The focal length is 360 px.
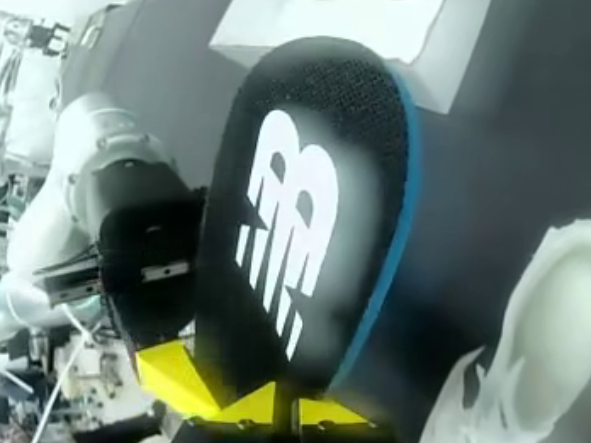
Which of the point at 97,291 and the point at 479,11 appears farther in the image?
the point at 479,11

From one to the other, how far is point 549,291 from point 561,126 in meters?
0.17

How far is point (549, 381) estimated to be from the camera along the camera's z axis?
0.609 ft

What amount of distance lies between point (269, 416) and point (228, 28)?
590mm

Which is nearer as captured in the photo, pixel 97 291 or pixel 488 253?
pixel 97 291

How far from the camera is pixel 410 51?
0.40 meters

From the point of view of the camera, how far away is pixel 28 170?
9.732 ft

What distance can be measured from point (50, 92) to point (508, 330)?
4385 mm

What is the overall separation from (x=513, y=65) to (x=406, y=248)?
241 millimetres

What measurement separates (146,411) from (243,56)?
7.589 feet

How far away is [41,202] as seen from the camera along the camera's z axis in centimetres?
27.2

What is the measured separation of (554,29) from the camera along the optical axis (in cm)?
27.8

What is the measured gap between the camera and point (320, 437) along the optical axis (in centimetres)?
7.7

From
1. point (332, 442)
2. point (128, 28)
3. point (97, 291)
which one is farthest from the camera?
point (128, 28)

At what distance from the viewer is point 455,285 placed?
327 millimetres

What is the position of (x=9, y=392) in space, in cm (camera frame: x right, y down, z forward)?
(-319.7, 181.0, 268.4)

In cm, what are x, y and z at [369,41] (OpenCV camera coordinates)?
(10.0, -24.9, 44.3)

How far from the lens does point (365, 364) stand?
37.6 cm

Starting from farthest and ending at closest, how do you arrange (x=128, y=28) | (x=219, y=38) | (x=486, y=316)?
1. (x=128, y=28)
2. (x=219, y=38)
3. (x=486, y=316)

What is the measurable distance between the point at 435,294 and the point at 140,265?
0.28 meters

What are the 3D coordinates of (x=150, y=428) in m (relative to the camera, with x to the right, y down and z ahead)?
(-0.927, 1.293, 1.862)

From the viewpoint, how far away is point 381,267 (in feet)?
0.29

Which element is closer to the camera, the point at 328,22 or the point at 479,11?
the point at 479,11
